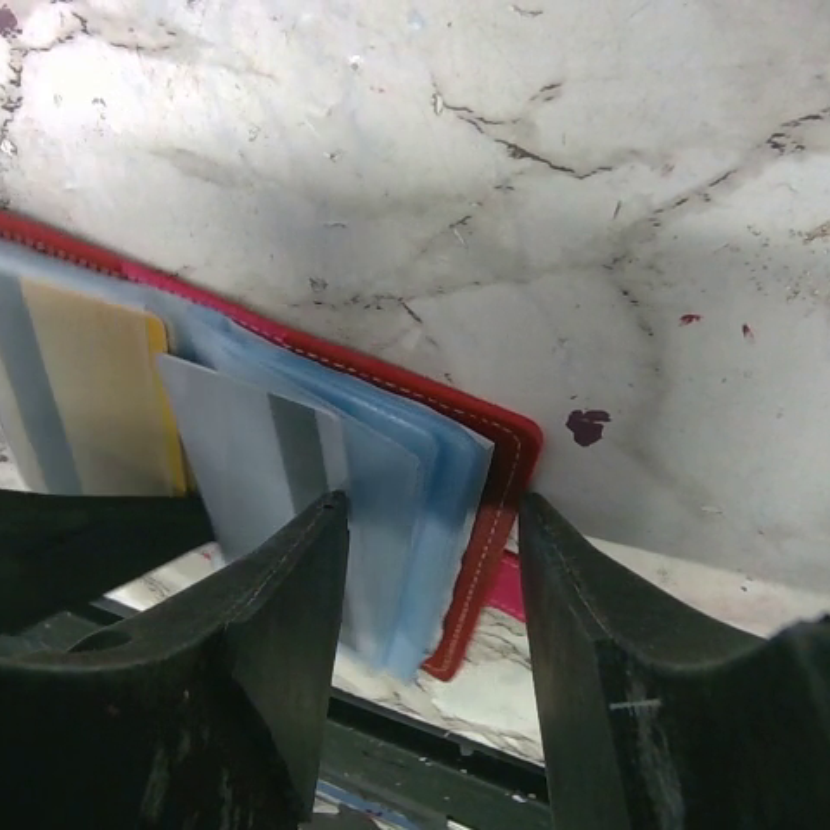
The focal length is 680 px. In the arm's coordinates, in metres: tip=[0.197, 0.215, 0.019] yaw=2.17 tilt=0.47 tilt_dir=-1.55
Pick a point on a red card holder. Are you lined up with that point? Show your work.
Red card holder: pixel (516, 436)
Going straight down, the gripper lands at: (431, 508)
Error right in the picture ≈ 0.016 m
Error up in the picture ≈ 0.018 m
Picture right, in the arm's axes = (cos(yaw), sin(yaw)) = (cos(2.17), sin(2.17)) = (-0.564, 0.826)
Picture up, in the arm's axes = (-sin(yaw), cos(yaw)) = (-0.826, -0.564)
Move = error right · picture right + error up · picture up = 0.016 · (-0.564, 0.826) + 0.018 · (-0.826, -0.564) = (-0.024, 0.003) m
Goal = tip + move = (0.197, 0.215) + (-0.024, 0.003) = (0.173, 0.218) m
Length of the move = √((-0.024)² + 0.003²) = 0.024 m
Lined up (within 0.02 m)? 0.024 ≥ 0.02, so no
